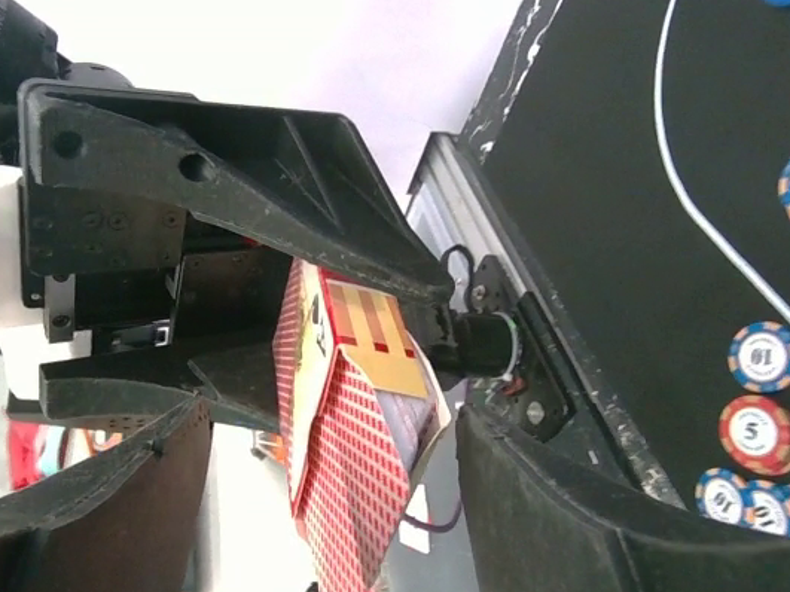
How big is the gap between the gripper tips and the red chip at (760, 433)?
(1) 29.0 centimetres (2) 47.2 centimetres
(1)
